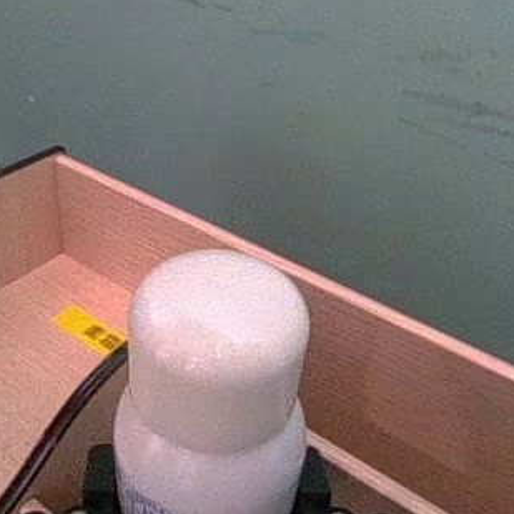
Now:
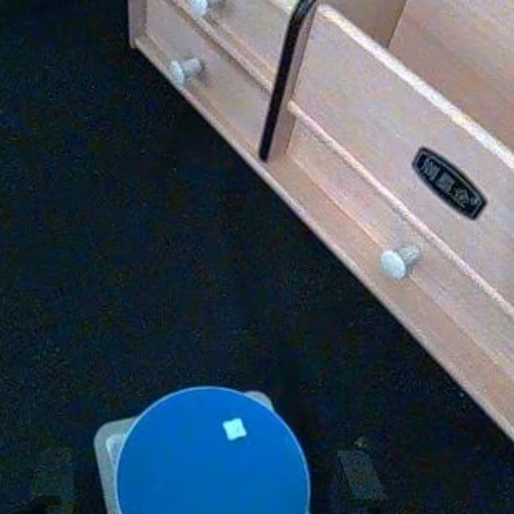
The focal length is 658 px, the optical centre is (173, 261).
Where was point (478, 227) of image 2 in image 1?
out of view
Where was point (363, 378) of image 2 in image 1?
out of view
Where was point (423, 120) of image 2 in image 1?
out of view
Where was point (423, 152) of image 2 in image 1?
out of view
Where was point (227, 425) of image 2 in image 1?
out of view
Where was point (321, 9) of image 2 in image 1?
out of view
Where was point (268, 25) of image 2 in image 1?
out of view
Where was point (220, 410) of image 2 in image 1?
out of view
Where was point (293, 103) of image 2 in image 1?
out of view
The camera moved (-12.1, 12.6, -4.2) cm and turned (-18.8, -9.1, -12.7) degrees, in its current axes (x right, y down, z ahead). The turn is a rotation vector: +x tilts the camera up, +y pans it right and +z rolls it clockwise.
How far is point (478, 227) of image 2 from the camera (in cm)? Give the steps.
Match in image 1: out of view, so can't triangulate
Depth ≈ 22.3 cm
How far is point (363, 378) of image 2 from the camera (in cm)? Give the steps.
Match in image 1: out of view, so can't triangulate
Depth ≈ 25.8 cm
